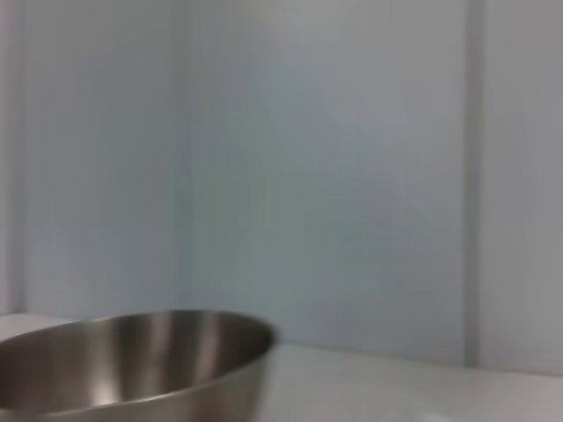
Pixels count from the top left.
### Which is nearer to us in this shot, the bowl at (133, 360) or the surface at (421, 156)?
The bowl at (133, 360)

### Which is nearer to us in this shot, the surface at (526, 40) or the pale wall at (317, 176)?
The surface at (526, 40)

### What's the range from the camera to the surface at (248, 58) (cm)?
68.6 centimeters

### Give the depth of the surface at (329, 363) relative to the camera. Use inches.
23.6 inches

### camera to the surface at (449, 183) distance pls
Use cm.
55.9 centimeters

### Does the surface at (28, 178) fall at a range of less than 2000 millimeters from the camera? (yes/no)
Yes

